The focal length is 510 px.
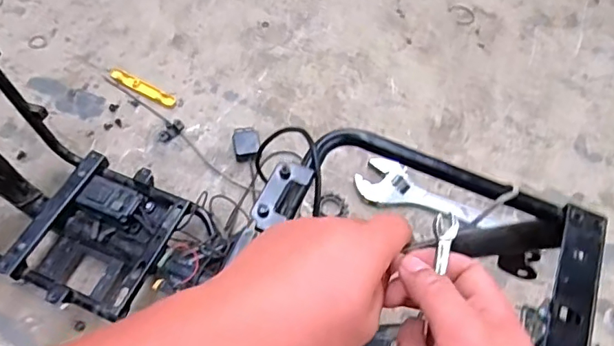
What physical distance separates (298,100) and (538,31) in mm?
591

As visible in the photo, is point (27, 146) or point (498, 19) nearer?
point (27, 146)

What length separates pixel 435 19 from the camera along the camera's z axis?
1176 millimetres

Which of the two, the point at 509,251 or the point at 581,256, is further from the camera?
the point at 509,251

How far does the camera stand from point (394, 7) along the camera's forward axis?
118.5 cm

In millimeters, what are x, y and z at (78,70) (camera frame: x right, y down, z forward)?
(-459, -205, 1019)

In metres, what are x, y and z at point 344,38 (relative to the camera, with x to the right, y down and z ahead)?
(0.083, -0.297, 1.121)

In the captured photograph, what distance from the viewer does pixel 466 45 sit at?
113.6 cm

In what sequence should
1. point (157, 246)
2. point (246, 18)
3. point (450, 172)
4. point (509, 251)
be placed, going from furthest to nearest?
point (246, 18)
point (157, 246)
point (509, 251)
point (450, 172)

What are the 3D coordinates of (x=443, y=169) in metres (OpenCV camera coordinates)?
(0.129, -0.003, 0.479)

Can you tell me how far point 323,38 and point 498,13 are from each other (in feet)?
1.399

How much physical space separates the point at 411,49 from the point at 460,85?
138 millimetres

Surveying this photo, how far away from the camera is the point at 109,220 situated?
0.811 m

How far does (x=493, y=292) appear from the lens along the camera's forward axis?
30.9 centimetres

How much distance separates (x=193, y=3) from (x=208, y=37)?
10.1 centimetres

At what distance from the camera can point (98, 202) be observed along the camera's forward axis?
819 mm

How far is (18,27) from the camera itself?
105.7 cm

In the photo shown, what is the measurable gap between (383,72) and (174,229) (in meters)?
0.555

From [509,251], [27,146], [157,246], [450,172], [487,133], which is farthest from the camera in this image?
[487,133]

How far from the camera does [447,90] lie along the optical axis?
106.4cm

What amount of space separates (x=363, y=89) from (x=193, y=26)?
0.395 m

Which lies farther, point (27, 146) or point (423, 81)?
point (423, 81)

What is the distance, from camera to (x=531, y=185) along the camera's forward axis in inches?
37.99
